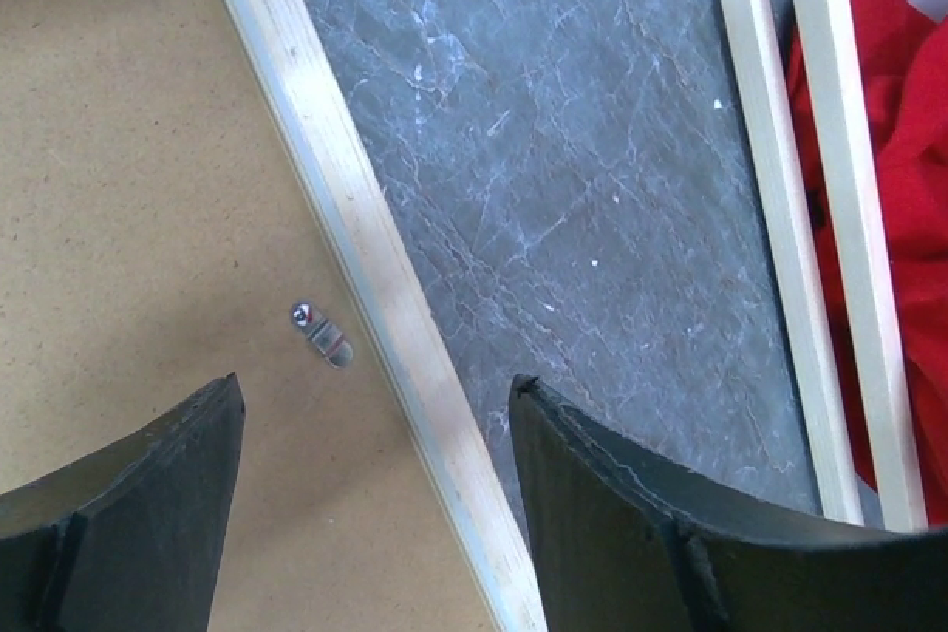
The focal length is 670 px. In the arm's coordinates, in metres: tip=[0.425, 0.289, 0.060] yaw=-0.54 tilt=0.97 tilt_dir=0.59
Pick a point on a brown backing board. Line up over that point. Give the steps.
Brown backing board: at (31, 252)
Spot straight below the gripper: (300, 371)
Error right in the picture ≈ -0.065 m
Error up in the picture ≈ 0.031 m
Picture right, in the arm's axes = (cos(yaw), sin(yaw)) = (cos(-0.54), sin(-0.54)) = (0.858, -0.514)
Picture up, in the arm's axes = (-sin(yaw), cos(yaw)) = (0.514, 0.858)
Move = error right · picture right + error up · picture up = -0.065 · (0.858, -0.514) + 0.031 · (0.514, 0.858) = (-0.040, 0.060) m
New position = tip + move = (0.425, 0.289) + (-0.040, 0.060) = (0.385, 0.349) m
Length of the move = √((-0.040)² + 0.060²) = 0.072 m
Lined up before the move (within 0.02 m)? 0.072 ≥ 0.02, so no
